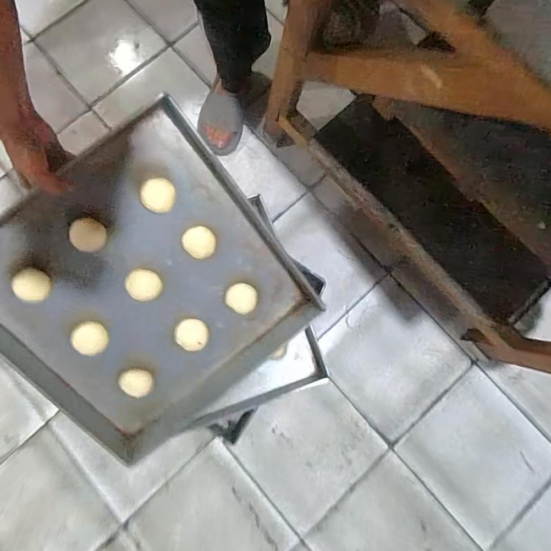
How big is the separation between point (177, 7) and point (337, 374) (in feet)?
3.633

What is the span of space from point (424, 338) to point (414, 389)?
0.127 meters

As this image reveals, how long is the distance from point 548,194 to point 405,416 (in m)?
0.709

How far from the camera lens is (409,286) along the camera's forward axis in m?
1.134

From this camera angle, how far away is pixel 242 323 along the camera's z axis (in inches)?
30.11

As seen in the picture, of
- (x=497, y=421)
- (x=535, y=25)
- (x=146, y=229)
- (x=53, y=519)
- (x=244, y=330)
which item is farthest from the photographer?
(x=497, y=421)

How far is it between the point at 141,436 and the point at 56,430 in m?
0.394

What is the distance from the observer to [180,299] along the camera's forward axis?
2.322 feet

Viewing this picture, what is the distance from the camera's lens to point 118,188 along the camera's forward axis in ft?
1.985

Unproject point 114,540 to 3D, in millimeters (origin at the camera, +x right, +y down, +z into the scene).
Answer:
(-380, 603, 990)

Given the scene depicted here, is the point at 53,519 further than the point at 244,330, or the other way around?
the point at 53,519

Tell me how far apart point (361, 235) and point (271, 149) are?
1.110 ft

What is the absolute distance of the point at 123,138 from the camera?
573mm

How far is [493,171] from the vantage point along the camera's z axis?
0.589 metres

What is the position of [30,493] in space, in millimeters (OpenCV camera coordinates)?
(-582, 506, 965)

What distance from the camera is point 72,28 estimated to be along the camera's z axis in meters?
1.044

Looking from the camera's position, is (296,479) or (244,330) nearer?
(244,330)

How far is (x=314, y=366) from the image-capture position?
100.4 centimetres

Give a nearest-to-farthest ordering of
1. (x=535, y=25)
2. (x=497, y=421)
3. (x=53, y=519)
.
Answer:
(x=535, y=25) → (x=53, y=519) → (x=497, y=421)

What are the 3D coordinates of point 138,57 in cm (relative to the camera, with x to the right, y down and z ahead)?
(-40.5, -65.1, 108.3)

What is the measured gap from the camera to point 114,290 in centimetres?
67.6

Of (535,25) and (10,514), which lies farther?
(10,514)

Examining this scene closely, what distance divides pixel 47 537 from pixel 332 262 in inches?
37.11
